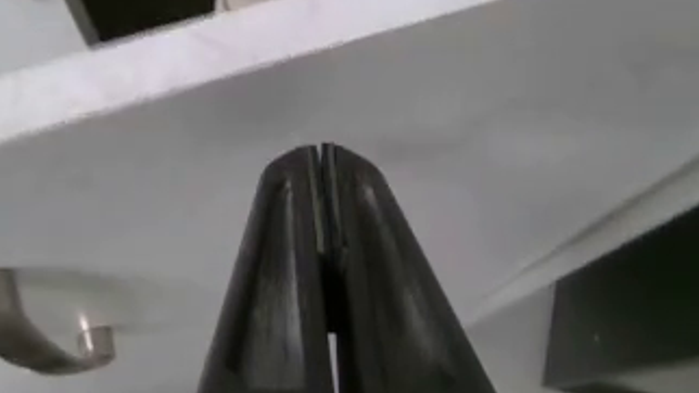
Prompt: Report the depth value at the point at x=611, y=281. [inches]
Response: 31.5 inches

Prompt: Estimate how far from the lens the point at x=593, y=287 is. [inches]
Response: 33.1 inches

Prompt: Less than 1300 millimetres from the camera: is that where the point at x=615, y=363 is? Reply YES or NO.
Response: YES

